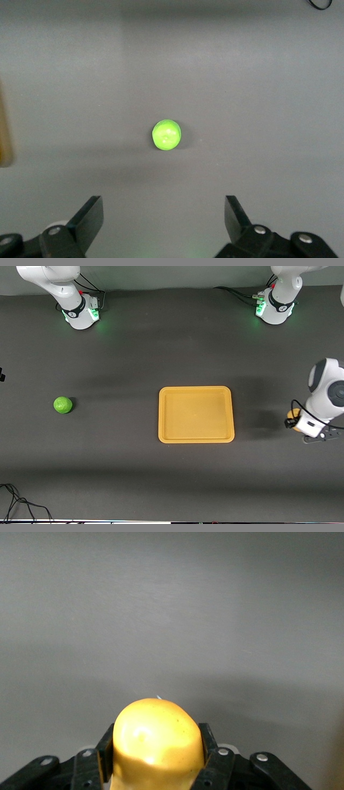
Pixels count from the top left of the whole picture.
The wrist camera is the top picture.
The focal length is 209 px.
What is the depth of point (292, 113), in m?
0.567
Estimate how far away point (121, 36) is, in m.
0.525
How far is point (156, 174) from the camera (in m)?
0.605
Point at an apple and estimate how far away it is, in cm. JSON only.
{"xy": [166, 134], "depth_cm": 51.3}
